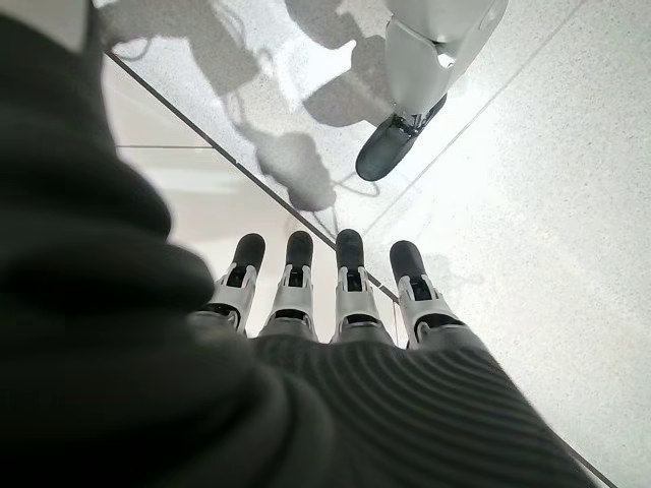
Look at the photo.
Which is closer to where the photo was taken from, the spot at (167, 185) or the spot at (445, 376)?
The spot at (445, 376)
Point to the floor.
(530, 204)
